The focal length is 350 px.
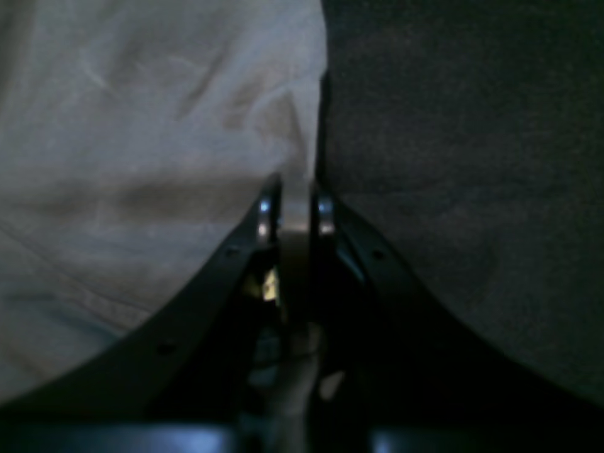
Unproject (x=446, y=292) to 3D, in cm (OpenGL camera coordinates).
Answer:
(5.4, -2.5, -12.9)

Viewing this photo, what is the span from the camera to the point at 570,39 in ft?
0.415

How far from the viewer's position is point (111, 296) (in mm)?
124

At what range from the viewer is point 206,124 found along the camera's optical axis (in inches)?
4.80

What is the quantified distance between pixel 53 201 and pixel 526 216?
6.98 inches

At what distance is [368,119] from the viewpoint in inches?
5.07

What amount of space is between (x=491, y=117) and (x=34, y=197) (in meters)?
0.175

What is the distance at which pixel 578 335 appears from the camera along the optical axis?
128 mm

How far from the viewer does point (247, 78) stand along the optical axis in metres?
0.121

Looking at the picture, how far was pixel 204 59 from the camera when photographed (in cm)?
12.8

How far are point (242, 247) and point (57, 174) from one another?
0.094 meters

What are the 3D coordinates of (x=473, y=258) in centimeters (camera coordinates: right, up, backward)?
(6.4, -1.2, -12.9)

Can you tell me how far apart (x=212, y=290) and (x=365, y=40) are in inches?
4.27

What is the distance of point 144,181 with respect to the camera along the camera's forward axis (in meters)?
0.122

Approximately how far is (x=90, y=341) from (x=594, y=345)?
0.615 feet

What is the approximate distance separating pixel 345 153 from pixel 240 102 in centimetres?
4.2

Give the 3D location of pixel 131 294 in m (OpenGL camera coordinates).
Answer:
(-0.061, -0.024, -0.123)

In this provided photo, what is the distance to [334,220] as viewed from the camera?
0.314 ft
